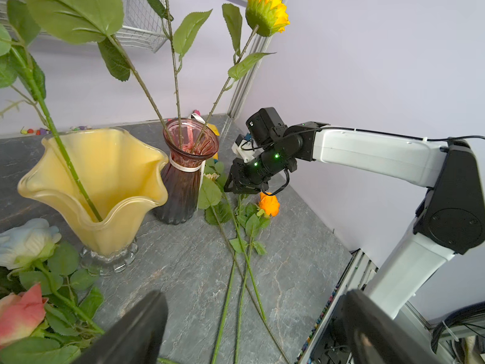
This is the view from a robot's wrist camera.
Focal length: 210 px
| fingertip plane to the pink rose | 9.9 cm |
| the yellow vase seen at (118,165) depth along approach from the gripper tips | 22.6 cm |
| left or right from the fingertips to the pink rose | left |
| Wrist-cam up/down from the gripper's centerline toward the pink rose | down |
| the purple vase seen at (182,174) left or right of hand | left |
| the yellow vase seen at (118,165) left-right offset from the jaws | 19.9 cm left |
